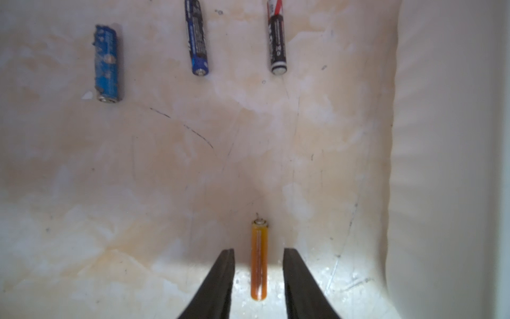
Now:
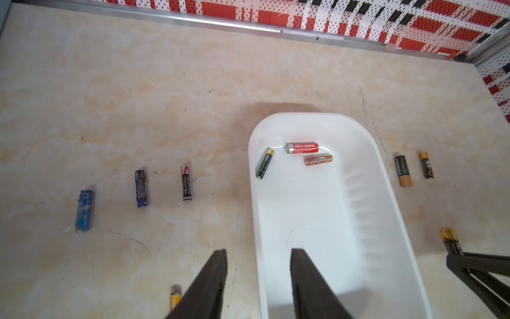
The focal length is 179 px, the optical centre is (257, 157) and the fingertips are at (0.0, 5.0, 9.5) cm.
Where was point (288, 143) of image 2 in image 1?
out of view
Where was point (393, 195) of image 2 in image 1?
out of view
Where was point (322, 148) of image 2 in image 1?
out of view
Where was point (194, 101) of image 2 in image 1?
out of view
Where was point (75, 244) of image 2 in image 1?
[102, 121]
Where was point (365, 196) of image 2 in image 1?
out of view
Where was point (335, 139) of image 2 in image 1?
out of view
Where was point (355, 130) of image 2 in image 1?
out of view
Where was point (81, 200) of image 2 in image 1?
[98, 43]
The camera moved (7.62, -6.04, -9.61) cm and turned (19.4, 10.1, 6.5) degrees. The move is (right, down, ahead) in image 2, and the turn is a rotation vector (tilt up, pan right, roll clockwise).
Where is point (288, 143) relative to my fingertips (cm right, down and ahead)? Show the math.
Match in image 1: out of view, so can't triangulate
Depth ≈ 27.2 cm
Right of the camera = (x − centre x) × depth / focal length = (288 − 257) × 27.2 / 179 = 4.7 cm
Down from the camera = (y − centre y) × depth / focal length = (143 − 157) × 27.2 / 179 = -2.1 cm
From the fingertips = (right, down, depth) − fingertips = (4.7, -2.1, 27.2) − (0.0, 5.0, 9.5) = (4.7, -7.1, 17.7) cm
Would the fingertips close on that exact spot? no
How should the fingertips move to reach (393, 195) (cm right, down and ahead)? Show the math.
Match in image 1: out of view, so can't triangulate
Depth ≈ 20.5 cm
Right of the camera ≈ 15.6 cm
Down from the camera ≈ 4.0 cm
From the fingertips = (right, down, depth) − fingertips = (15.6, 4.0, 20.5) − (0.0, 5.0, 9.5) = (15.6, -1.0, 11.0) cm
Would the fingertips close on that exact spot? no
